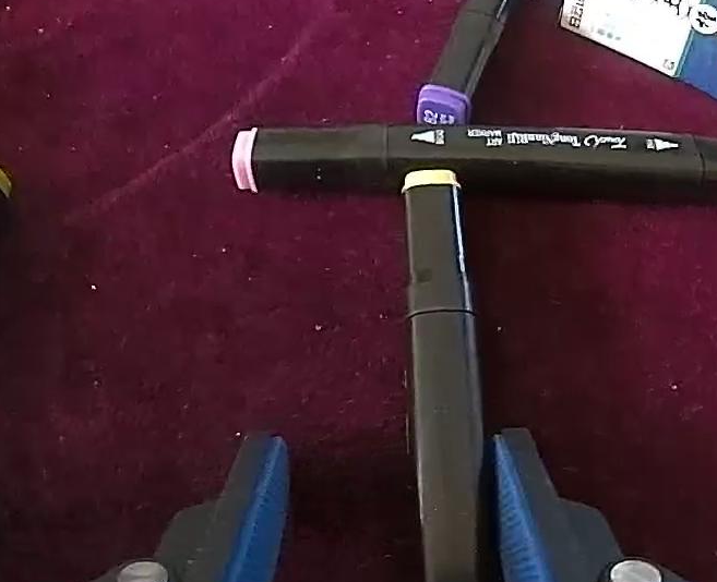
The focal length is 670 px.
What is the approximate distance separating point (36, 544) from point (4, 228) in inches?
3.39

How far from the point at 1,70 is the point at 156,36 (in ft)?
0.191

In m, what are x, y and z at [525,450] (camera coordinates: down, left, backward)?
(0.027, -0.028, -0.107)

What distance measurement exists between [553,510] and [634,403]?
48 mm

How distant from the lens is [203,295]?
0.149 meters

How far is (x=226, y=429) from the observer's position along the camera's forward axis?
0.438ft

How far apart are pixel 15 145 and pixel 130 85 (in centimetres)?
3.9

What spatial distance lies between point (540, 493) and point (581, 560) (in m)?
0.016

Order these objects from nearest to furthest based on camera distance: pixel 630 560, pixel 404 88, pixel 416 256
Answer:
pixel 630 560 < pixel 416 256 < pixel 404 88

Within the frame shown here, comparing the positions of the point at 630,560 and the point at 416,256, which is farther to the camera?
the point at 416,256

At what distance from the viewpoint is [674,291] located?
5.56 inches

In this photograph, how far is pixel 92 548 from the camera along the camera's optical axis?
0.123 m

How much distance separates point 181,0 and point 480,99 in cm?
10.9

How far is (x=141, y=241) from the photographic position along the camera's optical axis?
158 mm

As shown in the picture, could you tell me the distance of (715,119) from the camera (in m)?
0.166

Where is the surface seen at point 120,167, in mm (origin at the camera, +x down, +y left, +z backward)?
(-33, 64, -171)

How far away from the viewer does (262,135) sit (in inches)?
6.07

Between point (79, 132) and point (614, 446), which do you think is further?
point (79, 132)

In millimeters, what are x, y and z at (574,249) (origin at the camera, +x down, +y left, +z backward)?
(-10, -49, -148)

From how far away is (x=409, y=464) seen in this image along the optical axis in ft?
0.419

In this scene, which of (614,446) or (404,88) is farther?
(404,88)

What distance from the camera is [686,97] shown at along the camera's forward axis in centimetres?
17.1

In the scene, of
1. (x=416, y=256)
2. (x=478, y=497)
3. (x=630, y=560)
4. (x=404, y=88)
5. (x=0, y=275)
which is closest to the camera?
(x=630, y=560)
